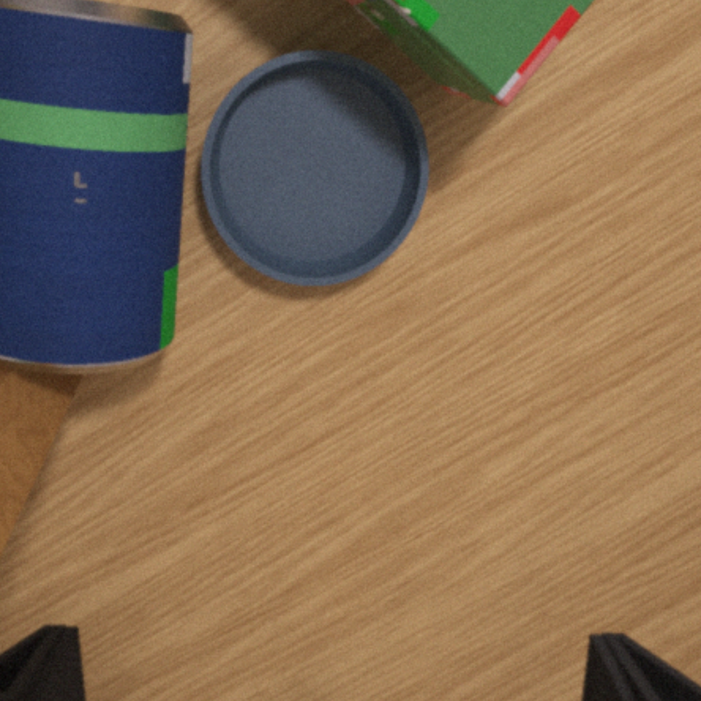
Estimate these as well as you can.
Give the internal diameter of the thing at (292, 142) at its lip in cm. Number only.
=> 8
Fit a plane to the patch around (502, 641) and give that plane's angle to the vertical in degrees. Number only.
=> 90
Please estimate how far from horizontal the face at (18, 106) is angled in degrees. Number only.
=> 12
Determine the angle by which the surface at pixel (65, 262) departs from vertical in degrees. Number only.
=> 81
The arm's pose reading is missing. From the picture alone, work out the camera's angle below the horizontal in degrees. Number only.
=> 69
